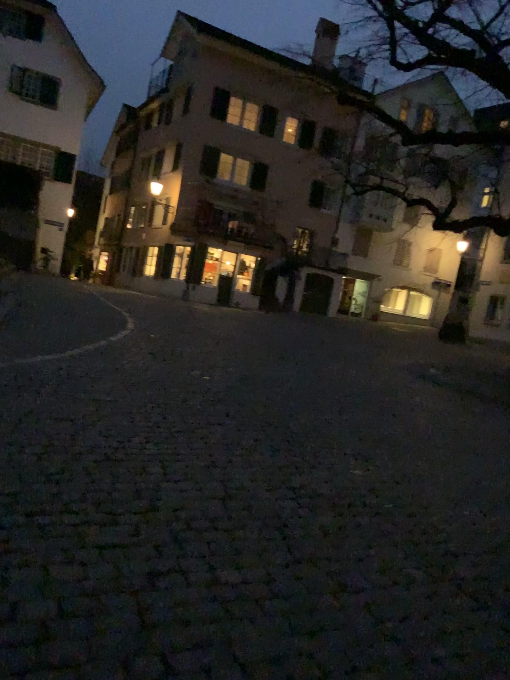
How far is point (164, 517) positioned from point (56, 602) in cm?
92

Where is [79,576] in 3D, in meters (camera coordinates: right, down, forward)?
(-0.70, 0.98, 2.25)

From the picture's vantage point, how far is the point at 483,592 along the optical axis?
2.74m

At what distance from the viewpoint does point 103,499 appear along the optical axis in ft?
9.91

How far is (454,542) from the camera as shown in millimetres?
3336

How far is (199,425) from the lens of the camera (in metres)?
4.90

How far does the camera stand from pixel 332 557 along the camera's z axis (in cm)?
284

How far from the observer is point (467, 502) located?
4.12 m

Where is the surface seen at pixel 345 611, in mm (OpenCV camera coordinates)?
(384, 1171, 2363)

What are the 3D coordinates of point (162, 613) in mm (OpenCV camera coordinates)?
(-349, 1064, 2127)

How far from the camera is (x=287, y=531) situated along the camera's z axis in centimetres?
305

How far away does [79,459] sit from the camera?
3543mm

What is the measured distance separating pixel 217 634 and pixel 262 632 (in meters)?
0.18

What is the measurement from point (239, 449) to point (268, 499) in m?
0.97

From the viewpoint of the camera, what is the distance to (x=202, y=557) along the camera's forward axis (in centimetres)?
259
